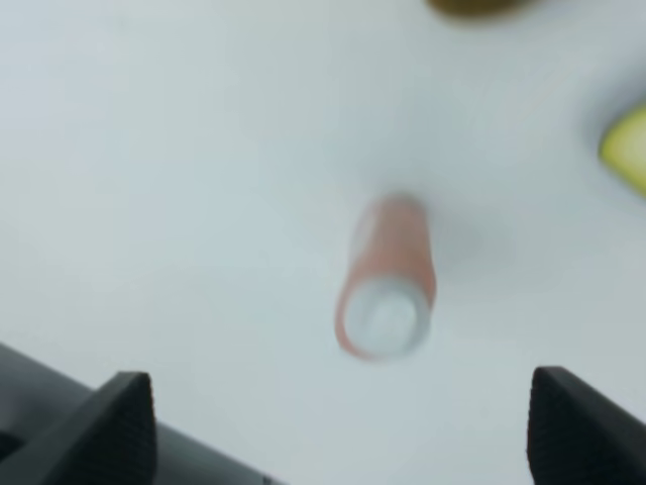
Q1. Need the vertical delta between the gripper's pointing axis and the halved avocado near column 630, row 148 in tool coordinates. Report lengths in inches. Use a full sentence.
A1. In the wrist view, the vertical jog that puts the tool tip in line with the halved avocado near column 630, row 148 is 0.6 inches up.

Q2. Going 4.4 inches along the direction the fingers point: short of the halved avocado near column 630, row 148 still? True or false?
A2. true

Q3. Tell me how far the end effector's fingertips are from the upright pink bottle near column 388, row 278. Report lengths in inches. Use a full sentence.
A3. The distance separating the upright pink bottle near column 388, row 278 from the fingertips is 3.1 inches.

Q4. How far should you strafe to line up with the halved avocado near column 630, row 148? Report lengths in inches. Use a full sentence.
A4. Seen from the wrist camera, the halved avocado near column 630, row 148 is offset from the fingertips by 4.9 inches right.

